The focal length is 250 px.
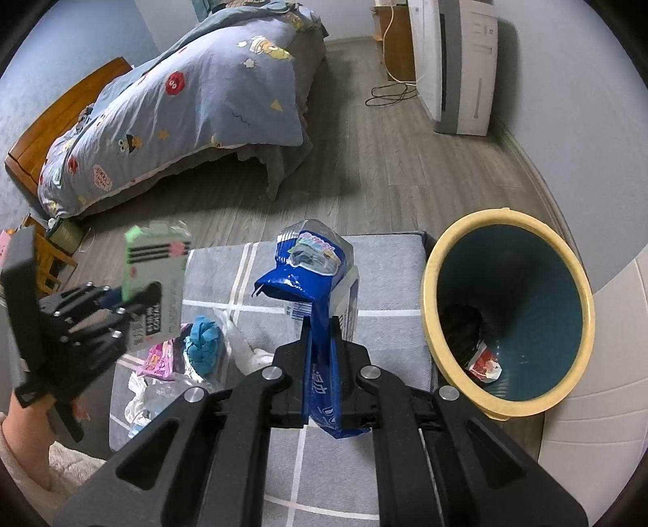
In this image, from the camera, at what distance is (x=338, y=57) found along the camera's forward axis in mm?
1624

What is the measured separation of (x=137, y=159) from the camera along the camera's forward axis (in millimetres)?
685

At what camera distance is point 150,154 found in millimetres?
670

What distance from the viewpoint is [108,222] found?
1.056 meters

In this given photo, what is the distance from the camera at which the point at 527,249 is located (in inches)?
10.67

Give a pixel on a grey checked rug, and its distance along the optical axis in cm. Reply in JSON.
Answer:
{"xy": [389, 280], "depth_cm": 29.4}

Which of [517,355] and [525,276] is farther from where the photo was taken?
[517,355]

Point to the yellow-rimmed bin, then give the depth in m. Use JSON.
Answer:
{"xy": [506, 219], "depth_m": 0.263}

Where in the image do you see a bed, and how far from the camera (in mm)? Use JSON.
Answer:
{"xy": [195, 106], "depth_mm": 533}

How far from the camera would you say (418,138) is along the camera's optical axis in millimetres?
782

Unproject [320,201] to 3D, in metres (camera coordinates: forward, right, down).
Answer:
(0.711, -0.001, -0.186)

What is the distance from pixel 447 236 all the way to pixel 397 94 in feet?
3.754

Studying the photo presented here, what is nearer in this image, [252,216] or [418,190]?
[418,190]

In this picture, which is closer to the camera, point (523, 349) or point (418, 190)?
point (523, 349)

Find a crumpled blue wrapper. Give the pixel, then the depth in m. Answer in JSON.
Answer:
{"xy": [320, 292], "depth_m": 0.099}

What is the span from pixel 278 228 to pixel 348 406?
2.149 ft

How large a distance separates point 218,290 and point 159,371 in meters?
0.149

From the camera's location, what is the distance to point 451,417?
5.5 cm

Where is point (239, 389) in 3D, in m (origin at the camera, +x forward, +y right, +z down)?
(0.070, -0.026, 0.039)

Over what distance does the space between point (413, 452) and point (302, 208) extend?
2.309 feet

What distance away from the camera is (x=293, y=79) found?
485 millimetres
